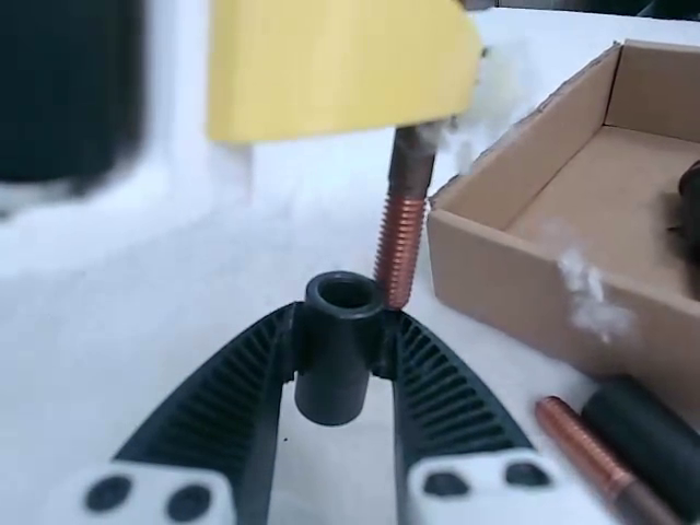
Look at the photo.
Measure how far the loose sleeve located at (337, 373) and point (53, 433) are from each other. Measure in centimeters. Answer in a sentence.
I get 11.7 cm.
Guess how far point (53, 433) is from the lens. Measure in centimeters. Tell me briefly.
About 17.0 cm.
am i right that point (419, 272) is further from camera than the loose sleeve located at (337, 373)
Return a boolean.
true
